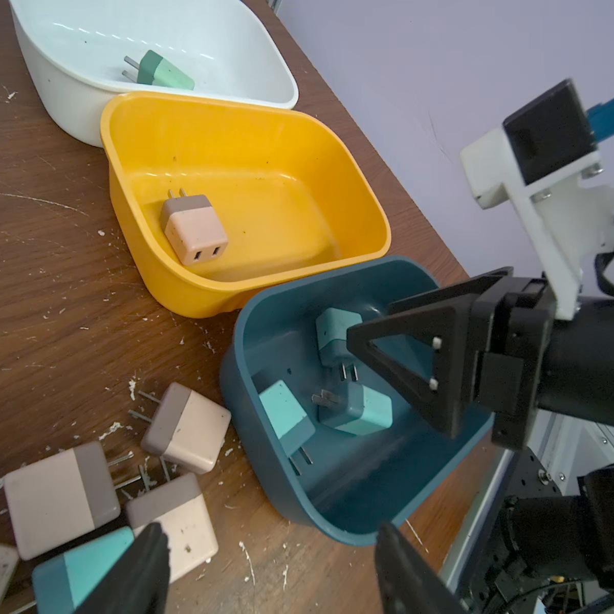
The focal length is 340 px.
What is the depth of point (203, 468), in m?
0.21
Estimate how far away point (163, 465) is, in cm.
21.9
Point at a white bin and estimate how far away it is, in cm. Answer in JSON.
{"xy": [72, 106], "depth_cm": 26.1}
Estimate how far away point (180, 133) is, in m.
0.29
